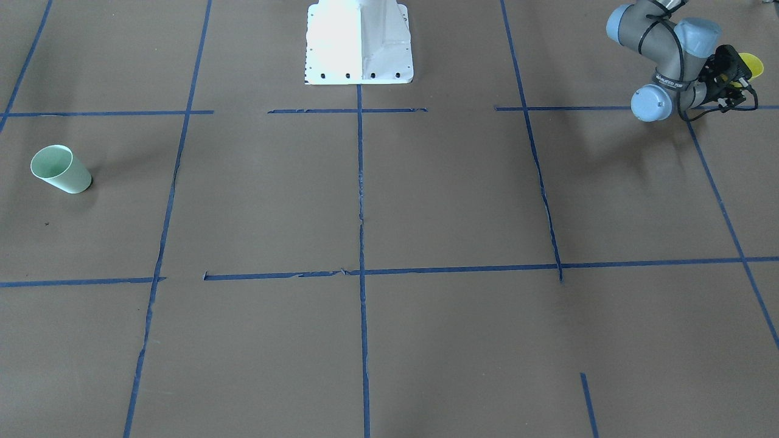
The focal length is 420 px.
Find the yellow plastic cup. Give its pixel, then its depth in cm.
(756, 65), 110.5 cm
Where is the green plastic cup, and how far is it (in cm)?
(56, 165), 85.0 cm
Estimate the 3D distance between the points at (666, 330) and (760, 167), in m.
0.502
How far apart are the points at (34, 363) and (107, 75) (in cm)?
65.9
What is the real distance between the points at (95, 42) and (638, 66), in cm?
138.7
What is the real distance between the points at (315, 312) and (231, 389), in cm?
19.4
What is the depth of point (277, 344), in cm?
77.7
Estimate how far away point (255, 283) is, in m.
0.816
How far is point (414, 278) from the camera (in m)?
0.831
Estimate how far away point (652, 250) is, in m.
0.883
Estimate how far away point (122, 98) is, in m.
0.978
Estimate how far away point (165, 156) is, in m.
0.925
